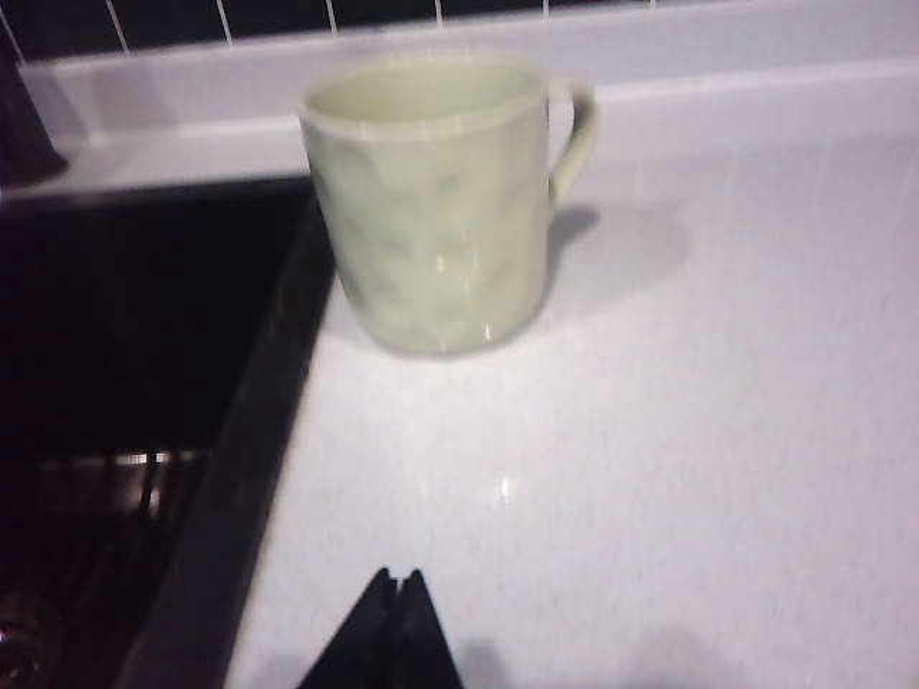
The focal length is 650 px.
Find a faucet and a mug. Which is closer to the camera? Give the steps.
Faucet: pixel (30, 158), depth ≈ 44.7 cm
Mug: pixel (438, 193), depth ≈ 21.9 cm
Compare the depths: 21.9 < 44.7
Closer: mug
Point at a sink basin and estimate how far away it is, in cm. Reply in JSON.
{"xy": [161, 309], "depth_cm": 43.8}
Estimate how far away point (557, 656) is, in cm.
16.2
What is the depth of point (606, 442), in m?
0.218
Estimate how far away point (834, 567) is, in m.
0.176
